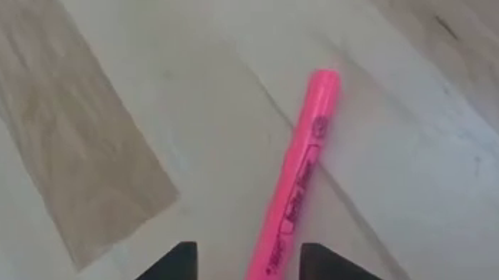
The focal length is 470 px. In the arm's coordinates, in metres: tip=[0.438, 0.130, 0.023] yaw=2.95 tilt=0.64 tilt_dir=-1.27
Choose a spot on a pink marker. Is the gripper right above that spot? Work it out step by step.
Pink marker: at (285, 229)
Where the gripper would land: (276, 263)
Gap right in the picture ≈ 0.003 m
Gap up in the picture ≈ 0.011 m
Picture right, in the arm's axes = (cos(yaw), sin(yaw)) = (cos(2.95), sin(2.95)) = (-0.982, 0.190)
Picture up, in the arm's axes = (-sin(yaw), cos(yaw)) = (-0.190, -0.982)
Move = gap right × picture right + gap up × picture up = 0.003 × (-0.982, 0.190) + 0.011 × (-0.190, -0.982) = (-0.005, -0.010) m
Target = tip + move = (0.438, 0.130) + (-0.005, -0.010) = (0.433, 0.120) m
Length of the move = √((-0.005)² + (-0.010)²) = 0.011 m
Lined up (within 0.02 m)? 0.011 < 0.02, so yes
